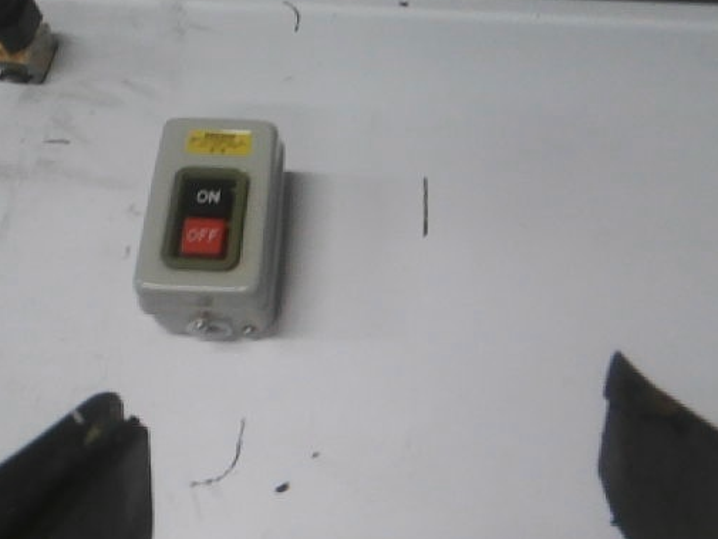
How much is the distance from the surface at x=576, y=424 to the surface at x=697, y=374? Looks like 0.06 m.
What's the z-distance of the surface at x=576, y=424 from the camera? Somewhere near 0.32 m.
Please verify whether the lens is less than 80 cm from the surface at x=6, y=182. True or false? True
